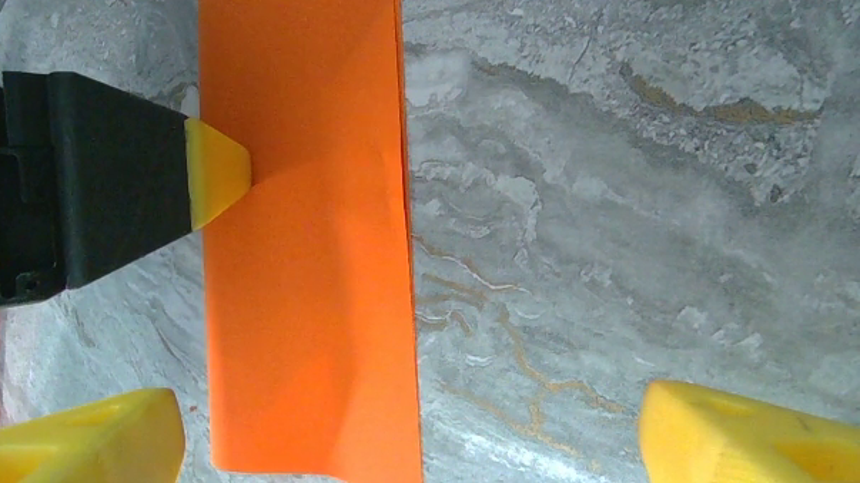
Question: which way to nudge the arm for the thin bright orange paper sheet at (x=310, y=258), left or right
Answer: Left, that's it.

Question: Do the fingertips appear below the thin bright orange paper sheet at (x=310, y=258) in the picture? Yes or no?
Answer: Yes.

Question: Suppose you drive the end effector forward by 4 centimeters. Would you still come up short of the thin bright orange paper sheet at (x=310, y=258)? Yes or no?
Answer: yes

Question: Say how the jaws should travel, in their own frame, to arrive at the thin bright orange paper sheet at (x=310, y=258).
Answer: It's 3.4 centimeters to the left, 3.1 centimeters down and 10.1 centimeters forward.

